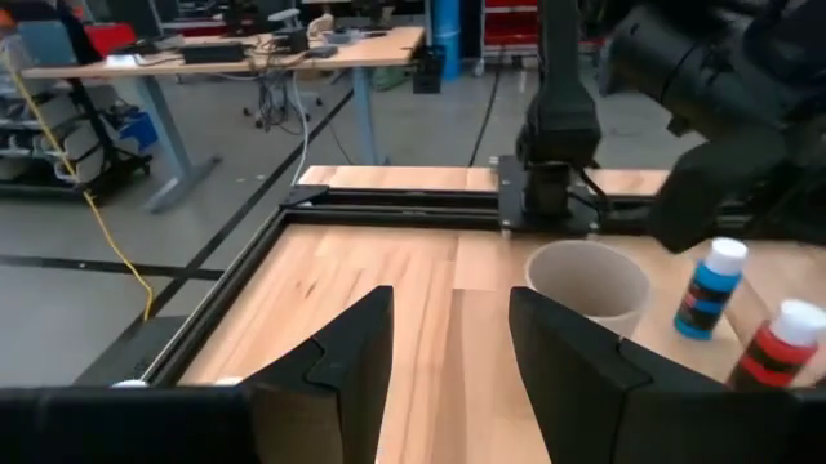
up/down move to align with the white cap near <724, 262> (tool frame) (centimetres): down: 8.5
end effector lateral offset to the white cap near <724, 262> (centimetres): right: 24.9
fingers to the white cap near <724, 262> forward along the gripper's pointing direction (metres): 0.225
